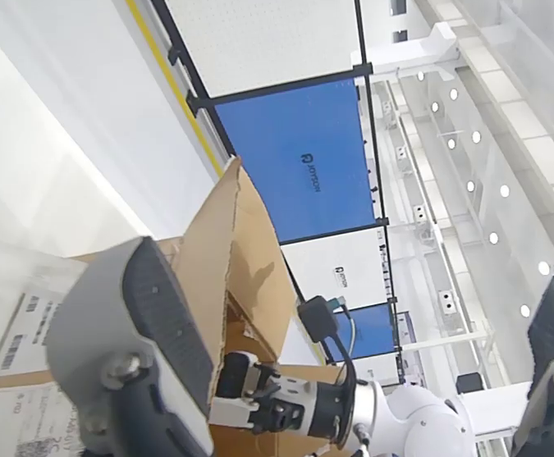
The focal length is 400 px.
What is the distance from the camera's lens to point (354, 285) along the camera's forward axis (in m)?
4.070

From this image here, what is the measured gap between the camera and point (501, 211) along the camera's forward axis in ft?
21.277

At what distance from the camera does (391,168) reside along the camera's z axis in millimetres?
7277

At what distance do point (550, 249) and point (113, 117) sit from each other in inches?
236.99

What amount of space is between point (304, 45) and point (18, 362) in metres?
2.373

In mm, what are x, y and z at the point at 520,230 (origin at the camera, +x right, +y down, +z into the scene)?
(4093, 10, 6009)

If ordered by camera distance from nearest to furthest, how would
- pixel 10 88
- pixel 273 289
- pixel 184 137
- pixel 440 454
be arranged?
1. pixel 440 454
2. pixel 10 88
3. pixel 273 289
4. pixel 184 137

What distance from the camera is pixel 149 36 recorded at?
7.734 ft

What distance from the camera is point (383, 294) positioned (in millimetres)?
4160

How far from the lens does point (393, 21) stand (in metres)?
7.660

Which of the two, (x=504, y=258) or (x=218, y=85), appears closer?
(x=218, y=85)

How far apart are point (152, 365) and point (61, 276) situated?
15.67 inches

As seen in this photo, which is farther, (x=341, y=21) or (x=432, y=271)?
(x=432, y=271)

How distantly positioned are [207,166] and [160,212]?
30.34 inches

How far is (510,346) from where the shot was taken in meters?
5.925

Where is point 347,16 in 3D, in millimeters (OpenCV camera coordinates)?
(397, -1211, 2241)

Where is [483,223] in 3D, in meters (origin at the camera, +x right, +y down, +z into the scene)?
(3.999, -0.113, 7.076)

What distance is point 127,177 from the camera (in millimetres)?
1910

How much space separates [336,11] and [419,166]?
585.7 centimetres

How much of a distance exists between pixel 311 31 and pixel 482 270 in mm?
6005

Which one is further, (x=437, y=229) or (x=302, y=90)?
(x=437, y=229)

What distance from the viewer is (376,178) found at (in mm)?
3071

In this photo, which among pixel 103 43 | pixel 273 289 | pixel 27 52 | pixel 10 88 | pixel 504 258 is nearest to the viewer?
pixel 10 88
